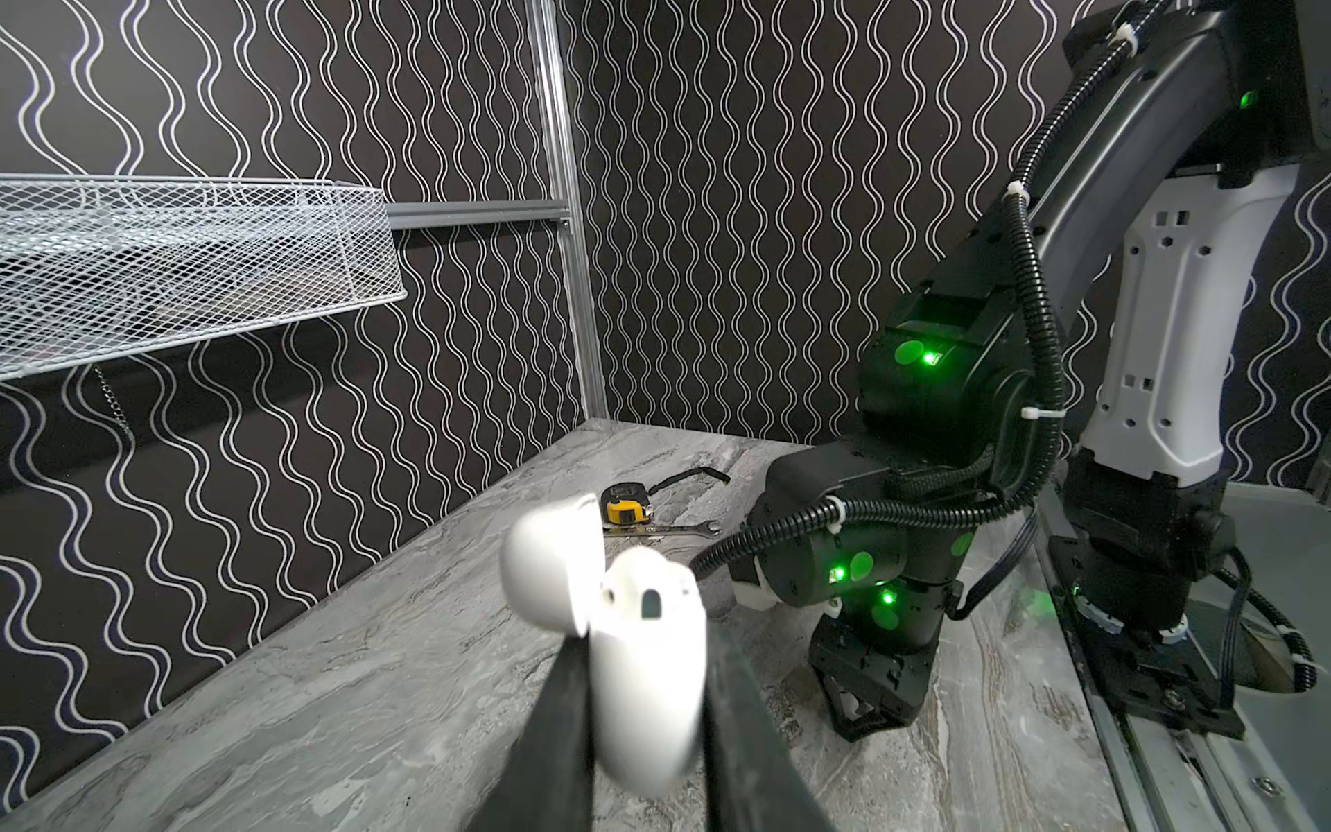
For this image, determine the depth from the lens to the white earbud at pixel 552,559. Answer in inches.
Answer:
I'd say 3.1 inches.
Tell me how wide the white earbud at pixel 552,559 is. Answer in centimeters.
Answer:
It measures about 1.9 centimeters.
